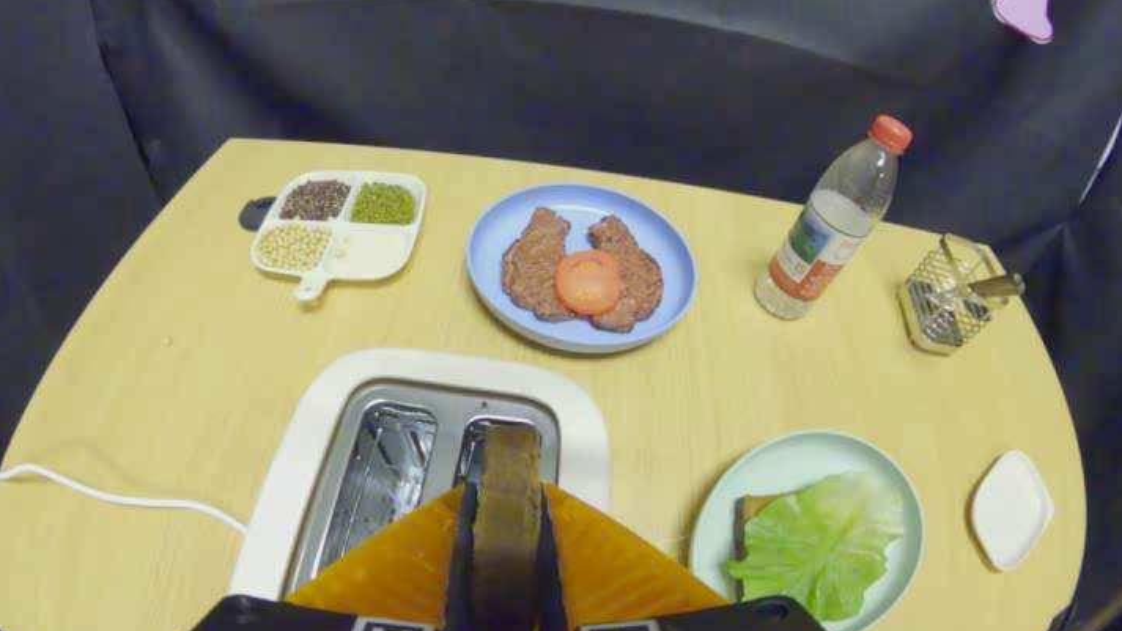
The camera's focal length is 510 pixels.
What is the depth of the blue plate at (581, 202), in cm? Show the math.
Actual span ≈ 21.1 cm
Opposite edges: (468, 269), (696, 269)
Apparent span = 696 - 468 = 228 px
Depth = focal length * actual span / apparent span = 510 * 21.1 / 228 = 47.2 cm
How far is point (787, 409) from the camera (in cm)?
36.5
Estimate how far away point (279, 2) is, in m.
0.516
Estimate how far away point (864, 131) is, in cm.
61.3
